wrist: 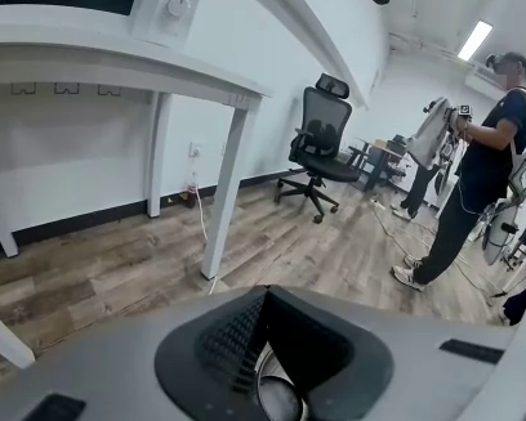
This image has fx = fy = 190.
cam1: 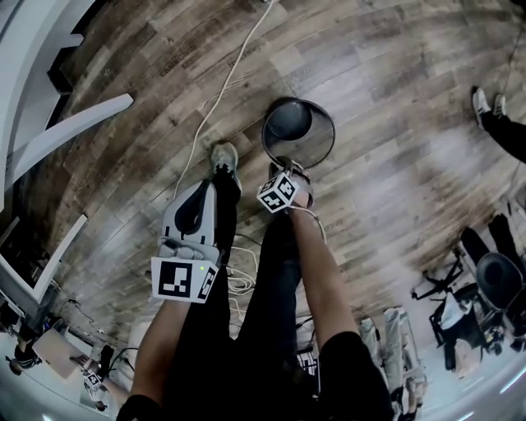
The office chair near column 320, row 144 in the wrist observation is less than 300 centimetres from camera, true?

yes

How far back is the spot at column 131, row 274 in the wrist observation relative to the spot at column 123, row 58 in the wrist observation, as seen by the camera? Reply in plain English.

Something like 49 centimetres.

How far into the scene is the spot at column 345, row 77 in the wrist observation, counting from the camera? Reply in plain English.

212 centimetres from the camera.

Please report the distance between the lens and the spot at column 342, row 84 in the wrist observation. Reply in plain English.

Maybe 154 centimetres.

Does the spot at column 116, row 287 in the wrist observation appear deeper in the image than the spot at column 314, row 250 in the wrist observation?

no

